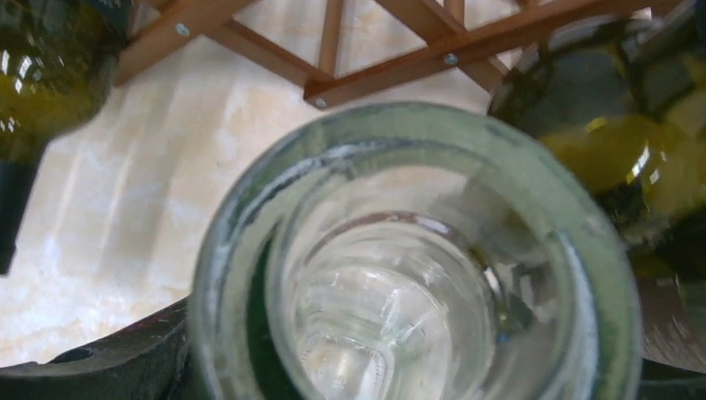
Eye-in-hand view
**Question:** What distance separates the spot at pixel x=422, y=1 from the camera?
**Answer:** approx. 8.9 in

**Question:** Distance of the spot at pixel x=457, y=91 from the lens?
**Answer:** approx. 13.6 in

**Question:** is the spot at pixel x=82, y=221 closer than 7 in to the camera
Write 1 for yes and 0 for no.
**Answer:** 0

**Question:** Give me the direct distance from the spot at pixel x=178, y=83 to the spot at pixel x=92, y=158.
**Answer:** approx. 3.2 in

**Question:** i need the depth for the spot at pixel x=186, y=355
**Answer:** approx. 3.3 in

